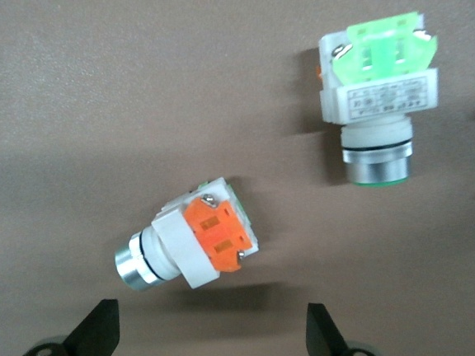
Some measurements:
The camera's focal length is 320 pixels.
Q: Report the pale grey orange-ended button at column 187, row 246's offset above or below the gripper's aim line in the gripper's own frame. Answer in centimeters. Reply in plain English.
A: To line the gripper up with the pale grey orange-ended button at column 187, row 246 in its own frame, it must move 4.5 cm up.
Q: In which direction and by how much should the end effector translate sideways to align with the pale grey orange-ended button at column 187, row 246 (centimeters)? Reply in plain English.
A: Centering the tool tip on the pale grey orange-ended button at column 187, row 246 calls for a sideways translation of 1.0 cm to the left.
